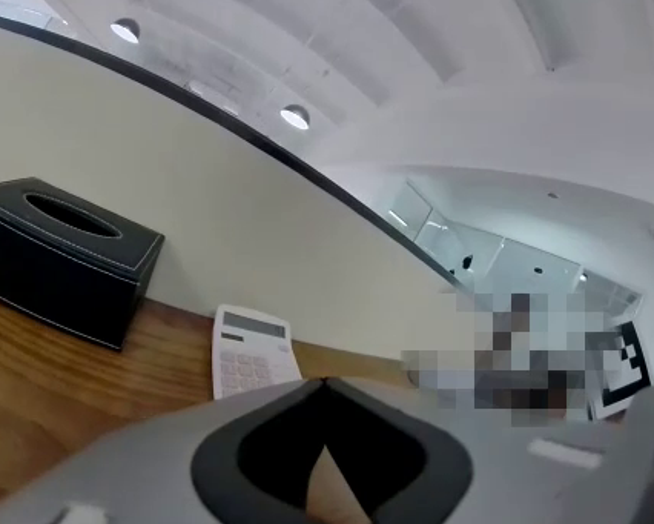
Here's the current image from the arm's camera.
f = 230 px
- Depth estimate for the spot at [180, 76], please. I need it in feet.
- approximately 10.7 ft
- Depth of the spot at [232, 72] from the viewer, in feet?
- approximately 10.9 ft
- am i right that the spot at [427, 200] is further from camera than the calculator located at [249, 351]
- yes
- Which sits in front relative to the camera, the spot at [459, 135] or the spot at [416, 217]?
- the spot at [459, 135]
